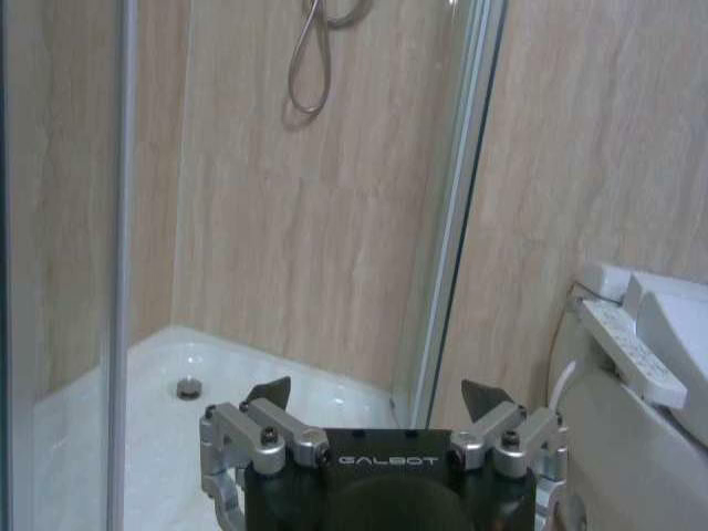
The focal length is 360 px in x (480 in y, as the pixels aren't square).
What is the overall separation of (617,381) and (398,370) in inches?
22.66

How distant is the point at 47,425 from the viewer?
0.392 m

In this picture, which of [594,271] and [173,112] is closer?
[594,271]

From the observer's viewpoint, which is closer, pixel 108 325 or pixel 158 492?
pixel 108 325

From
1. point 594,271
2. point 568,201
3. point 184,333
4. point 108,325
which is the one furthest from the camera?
point 184,333

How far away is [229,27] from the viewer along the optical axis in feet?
3.589

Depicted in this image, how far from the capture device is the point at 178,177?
1.159 metres

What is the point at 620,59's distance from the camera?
1.006 metres

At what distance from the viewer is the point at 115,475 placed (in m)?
0.414

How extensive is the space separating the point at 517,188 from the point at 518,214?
5.7cm

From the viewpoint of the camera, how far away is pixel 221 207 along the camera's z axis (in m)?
1.158

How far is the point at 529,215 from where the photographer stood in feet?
3.527

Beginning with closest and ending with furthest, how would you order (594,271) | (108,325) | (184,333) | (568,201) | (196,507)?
1. (108,325)
2. (196,507)
3. (594,271)
4. (568,201)
5. (184,333)

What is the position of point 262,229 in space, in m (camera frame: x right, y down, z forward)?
(-0.312, -0.088, 1.153)

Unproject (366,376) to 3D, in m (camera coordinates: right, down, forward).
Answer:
(0.021, 0.268, 1.165)

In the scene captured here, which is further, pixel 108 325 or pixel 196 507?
pixel 196 507

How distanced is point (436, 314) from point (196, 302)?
0.849 m

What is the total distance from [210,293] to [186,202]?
234 millimetres

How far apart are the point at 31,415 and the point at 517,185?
3.643 feet

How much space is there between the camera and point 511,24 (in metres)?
1.003

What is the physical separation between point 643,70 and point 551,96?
0.804 ft

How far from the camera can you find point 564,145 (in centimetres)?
104.5

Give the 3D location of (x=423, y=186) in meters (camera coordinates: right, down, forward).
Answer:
(0.190, -0.181, 1.090)
